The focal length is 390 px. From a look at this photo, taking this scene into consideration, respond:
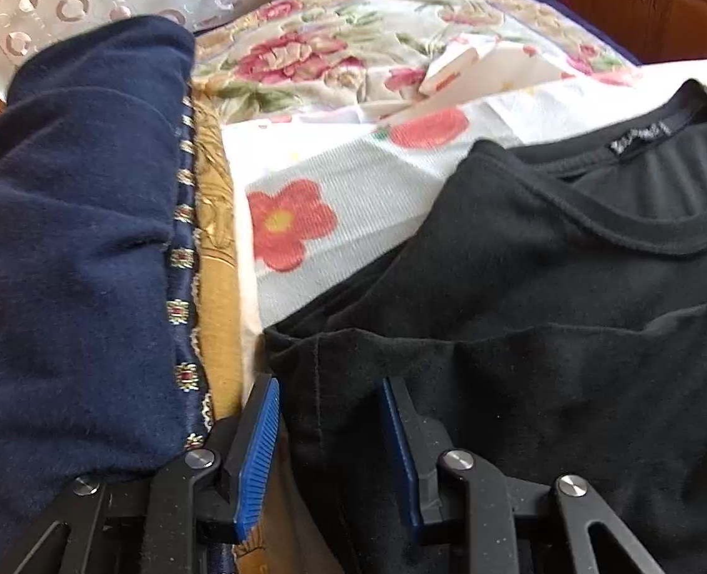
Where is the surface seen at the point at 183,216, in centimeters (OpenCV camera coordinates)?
(-5.5, -2.3, 11.6)

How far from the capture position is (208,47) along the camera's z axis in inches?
33.16

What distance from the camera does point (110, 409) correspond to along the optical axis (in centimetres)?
6.6

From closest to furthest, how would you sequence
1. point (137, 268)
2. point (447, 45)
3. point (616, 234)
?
point (137, 268), point (616, 234), point (447, 45)

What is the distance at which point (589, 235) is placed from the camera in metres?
0.135

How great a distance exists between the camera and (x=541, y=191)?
0.463ft

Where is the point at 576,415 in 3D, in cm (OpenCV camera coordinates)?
(7.1, 4.0, 10.3)

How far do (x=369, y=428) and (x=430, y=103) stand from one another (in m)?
0.536

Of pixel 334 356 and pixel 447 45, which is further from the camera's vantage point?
pixel 447 45

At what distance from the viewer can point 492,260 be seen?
12.9 centimetres

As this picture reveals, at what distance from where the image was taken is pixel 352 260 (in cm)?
16.0

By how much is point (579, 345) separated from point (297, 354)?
3.67 inches

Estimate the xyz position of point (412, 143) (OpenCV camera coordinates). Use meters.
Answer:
(0.031, -0.072, 0.185)

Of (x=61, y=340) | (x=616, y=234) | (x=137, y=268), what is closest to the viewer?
(x=61, y=340)

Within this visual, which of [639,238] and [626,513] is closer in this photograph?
[626,513]

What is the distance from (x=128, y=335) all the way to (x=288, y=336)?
0.064m

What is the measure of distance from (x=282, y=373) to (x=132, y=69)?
11.3cm

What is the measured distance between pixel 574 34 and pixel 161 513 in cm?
102.1

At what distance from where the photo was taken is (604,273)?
12.7cm

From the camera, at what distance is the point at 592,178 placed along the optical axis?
0.489 ft

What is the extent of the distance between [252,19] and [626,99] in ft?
3.444

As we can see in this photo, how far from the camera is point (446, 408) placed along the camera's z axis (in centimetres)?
11.5

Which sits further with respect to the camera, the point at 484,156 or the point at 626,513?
the point at 484,156
